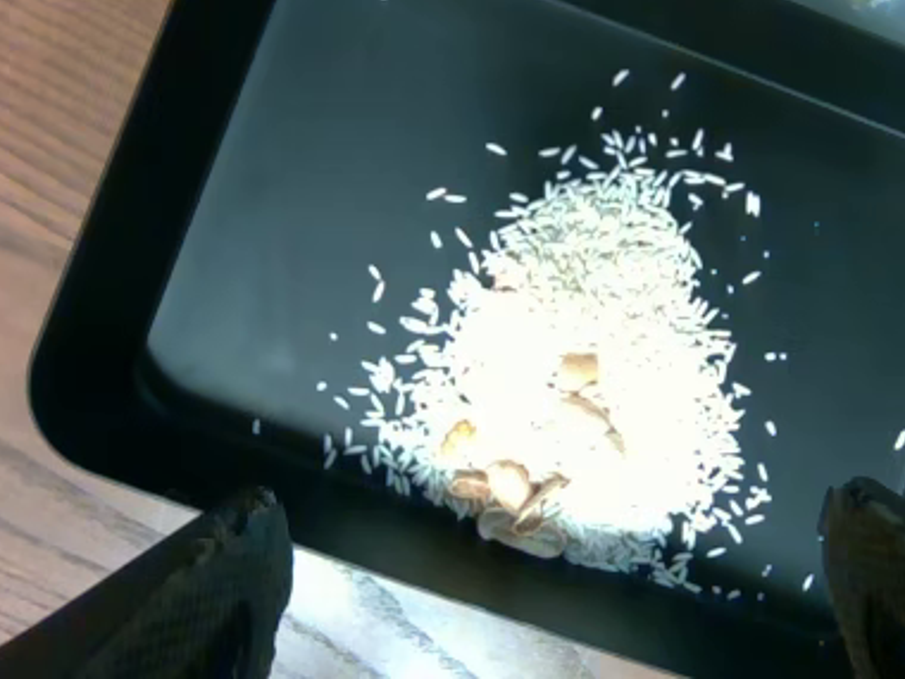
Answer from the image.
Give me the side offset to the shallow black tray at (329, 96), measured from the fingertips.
Looks like 2.7 inches to the left.

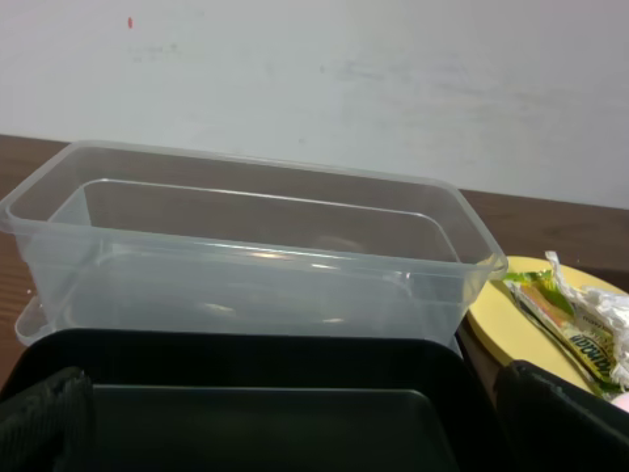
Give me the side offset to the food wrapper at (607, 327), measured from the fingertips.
Looks like 9.9 inches to the right.

